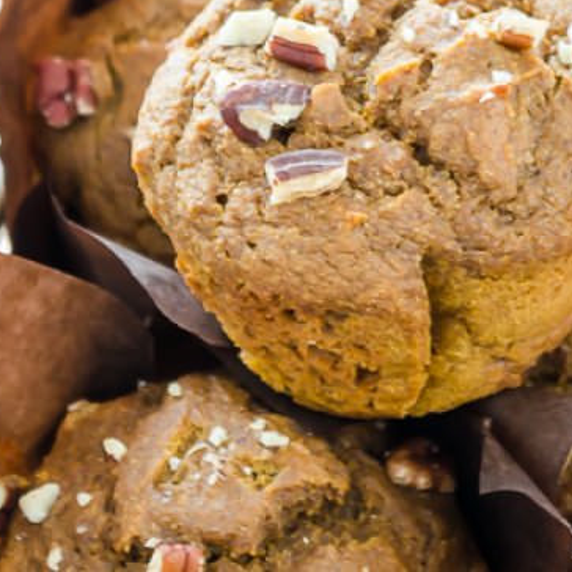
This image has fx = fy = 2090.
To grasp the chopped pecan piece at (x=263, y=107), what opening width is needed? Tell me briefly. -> Probably around 8 mm.
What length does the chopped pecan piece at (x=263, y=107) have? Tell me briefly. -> It comes to about 12 mm.
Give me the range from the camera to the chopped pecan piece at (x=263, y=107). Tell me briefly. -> Roughly 280 mm.
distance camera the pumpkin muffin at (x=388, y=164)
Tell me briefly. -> Close to 281 mm.
